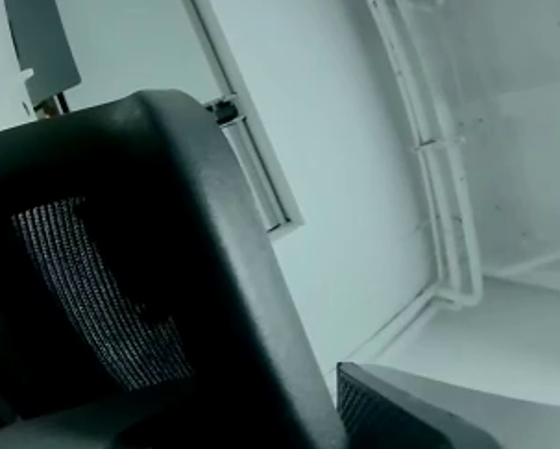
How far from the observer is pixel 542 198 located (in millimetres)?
1738

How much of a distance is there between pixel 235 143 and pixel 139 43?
2.538 ft

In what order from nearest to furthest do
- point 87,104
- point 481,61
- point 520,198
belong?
1. point 87,104
2. point 481,61
3. point 520,198

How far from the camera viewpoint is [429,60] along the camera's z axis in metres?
1.458

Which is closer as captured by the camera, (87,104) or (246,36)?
(87,104)

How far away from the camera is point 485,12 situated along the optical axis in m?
1.446

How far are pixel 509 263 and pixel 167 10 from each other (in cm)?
304.7

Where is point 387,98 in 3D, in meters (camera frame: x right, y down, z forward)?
(0.779, -0.932, 1.871)

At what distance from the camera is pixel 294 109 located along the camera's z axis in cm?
155.0

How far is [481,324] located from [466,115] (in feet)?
5.776

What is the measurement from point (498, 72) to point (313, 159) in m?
1.614

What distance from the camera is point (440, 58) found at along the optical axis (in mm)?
1721

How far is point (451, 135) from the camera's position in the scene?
1547 mm

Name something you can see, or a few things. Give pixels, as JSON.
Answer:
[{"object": "mesh backrest", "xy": [152, 287]}]

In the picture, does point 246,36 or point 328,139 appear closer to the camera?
point 246,36

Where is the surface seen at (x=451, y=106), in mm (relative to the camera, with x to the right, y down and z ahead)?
(1378, -970, 1933)

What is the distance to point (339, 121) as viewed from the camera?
1691 mm

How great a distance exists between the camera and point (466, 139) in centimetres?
204.8
